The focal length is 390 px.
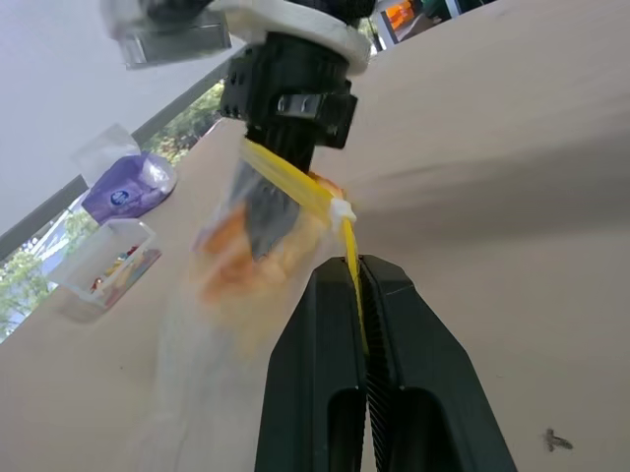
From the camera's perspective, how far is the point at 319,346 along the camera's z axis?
0.212 ft

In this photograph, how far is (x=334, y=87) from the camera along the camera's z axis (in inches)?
6.48

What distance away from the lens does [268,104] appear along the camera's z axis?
166 millimetres

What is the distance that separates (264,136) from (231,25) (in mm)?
46

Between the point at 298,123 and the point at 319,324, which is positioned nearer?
the point at 319,324

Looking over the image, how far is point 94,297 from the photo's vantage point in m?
0.37

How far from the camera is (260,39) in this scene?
160 millimetres

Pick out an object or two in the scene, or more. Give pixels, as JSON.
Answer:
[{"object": "bag", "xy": [198, 364]}]

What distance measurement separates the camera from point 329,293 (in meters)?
0.08

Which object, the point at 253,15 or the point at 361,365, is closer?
the point at 361,365

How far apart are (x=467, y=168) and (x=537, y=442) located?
0.503 ft

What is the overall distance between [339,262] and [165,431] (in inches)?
4.87

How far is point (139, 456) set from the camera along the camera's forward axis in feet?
0.52

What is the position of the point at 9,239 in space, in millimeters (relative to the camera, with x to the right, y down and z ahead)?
(-527, 4, 654)

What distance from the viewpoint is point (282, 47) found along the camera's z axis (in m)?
0.16

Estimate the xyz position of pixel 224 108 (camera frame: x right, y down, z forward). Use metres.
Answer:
(-0.044, -0.063, 0.188)

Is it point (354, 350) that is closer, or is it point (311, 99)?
point (354, 350)

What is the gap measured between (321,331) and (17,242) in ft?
2.60
